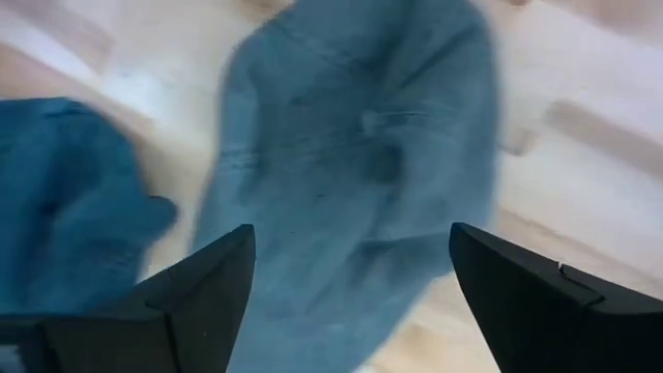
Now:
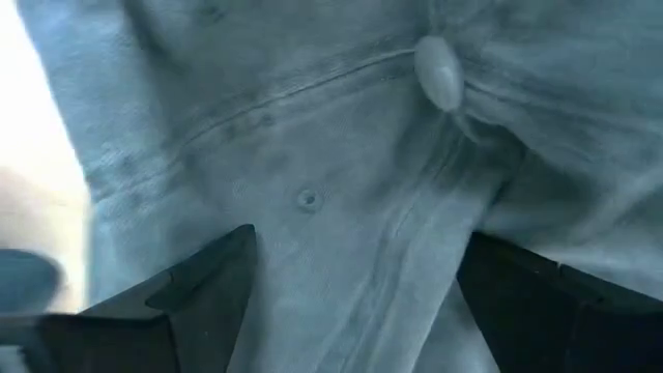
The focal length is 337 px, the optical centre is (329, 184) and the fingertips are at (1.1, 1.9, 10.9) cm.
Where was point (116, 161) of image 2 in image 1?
[233, 150]
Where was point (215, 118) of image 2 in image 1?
[279, 149]
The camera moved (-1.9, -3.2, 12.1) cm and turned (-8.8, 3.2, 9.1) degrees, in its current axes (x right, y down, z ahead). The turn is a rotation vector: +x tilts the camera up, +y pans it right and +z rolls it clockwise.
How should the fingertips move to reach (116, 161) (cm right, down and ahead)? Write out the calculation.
Match in image 1: (233, 150)
Lens distortion: small
With the camera's turn undone = (233, 150) rotated by (8.8, -3.2, -9.1) degrees = (201, 114)
Disparity in x = 201 - 116 = 85 px
Pixels from centre = 201 - 329 = -128 px
Depth = (focal length * move right - pixels from centre * move ahead) / disparity = (337 * (-1.9) - (-128) * 12.1) / 85 = (-640.3 - (-1548.8)) / 85 = 908.5 / 85 = 10.7 cm
Right of the camera = (x - centre x) * depth / focal length = (116 - 329) * 10.7 / 337 = -6.8 cm
Down from the camera = (y - centre y) * depth / focal length = (161 - 184) * 10.7 / 337 = -0.7 cm
Offset = (right, down, depth) - fingertips = (-6.8, -0.7, 10.7) - (1.1, 1.9, 10.9) = (-7.9, -2.6, -0.2) cm
Would closing now pinch that exact spot? no
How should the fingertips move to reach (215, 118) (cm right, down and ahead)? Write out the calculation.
Match in image 1: (279, 149)
Lens distortion: small, but the shift is too small to rely on once the turn is undone
Estimated depth ~ 10.5 cm
Right of the camera = (x - centre x) * depth / focal length = (215 - 329) * 10.5 / 337 = -3.6 cm
Down from the camera = (y - centre y) * depth / focal length = (118 - 184) * 10.5 / 337 = -2.1 cm
Offset = (right, down, depth) - fingertips = (-3.6, -2.1, 10.5) - (1.1, 1.9, 10.9) = (-4.7, -4.0, -0.4) cm
Would closing now pinch that exact spot? no
